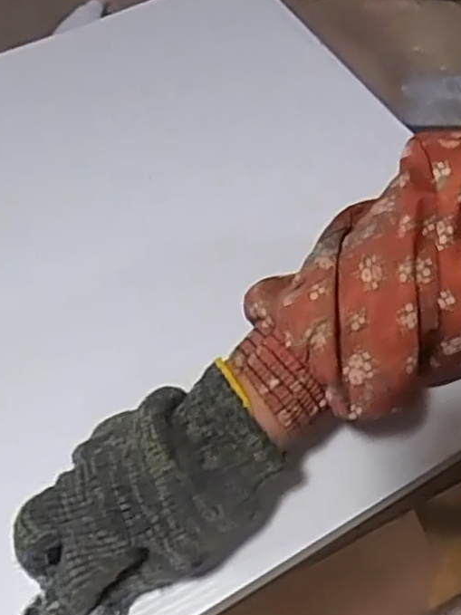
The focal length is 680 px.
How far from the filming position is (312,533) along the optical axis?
13.62 inches

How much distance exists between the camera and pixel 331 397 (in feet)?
0.994

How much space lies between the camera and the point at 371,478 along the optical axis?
0.355m

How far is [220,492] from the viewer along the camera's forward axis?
302mm

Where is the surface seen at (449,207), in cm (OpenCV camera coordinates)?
(10.0, -4.5, 29.9)

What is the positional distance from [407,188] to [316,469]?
155mm

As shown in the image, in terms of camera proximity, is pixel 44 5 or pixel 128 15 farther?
pixel 44 5

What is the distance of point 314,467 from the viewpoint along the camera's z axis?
0.363m

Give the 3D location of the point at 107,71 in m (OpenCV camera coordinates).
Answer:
(-0.126, -0.245, 0.705)

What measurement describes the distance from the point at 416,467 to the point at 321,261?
125 millimetres

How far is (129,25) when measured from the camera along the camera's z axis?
678mm

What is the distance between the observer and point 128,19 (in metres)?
0.674

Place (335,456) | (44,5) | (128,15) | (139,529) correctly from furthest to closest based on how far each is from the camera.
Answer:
(44,5), (128,15), (335,456), (139,529)

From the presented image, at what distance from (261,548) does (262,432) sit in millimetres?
76

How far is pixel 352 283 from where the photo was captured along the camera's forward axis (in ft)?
1.056

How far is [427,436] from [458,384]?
36 mm

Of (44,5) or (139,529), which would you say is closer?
(139,529)

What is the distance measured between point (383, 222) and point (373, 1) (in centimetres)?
45.7

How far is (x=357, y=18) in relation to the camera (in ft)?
2.193

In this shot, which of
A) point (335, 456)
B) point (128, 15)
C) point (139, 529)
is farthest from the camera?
point (128, 15)

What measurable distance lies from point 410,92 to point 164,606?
433 mm

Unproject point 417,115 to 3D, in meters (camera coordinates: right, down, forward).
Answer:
(0.158, -0.162, 0.550)

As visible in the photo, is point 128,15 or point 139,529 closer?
point 139,529
